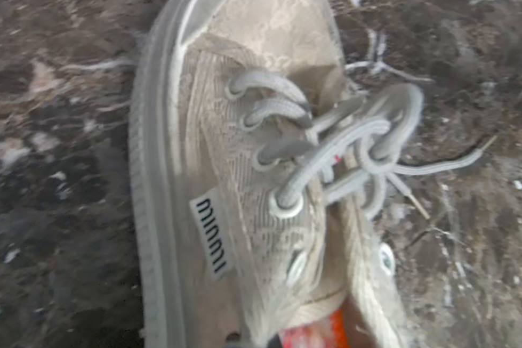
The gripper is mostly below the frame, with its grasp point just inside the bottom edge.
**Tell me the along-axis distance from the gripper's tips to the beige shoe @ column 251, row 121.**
4.2 centimetres

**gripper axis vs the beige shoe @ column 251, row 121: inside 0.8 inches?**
no

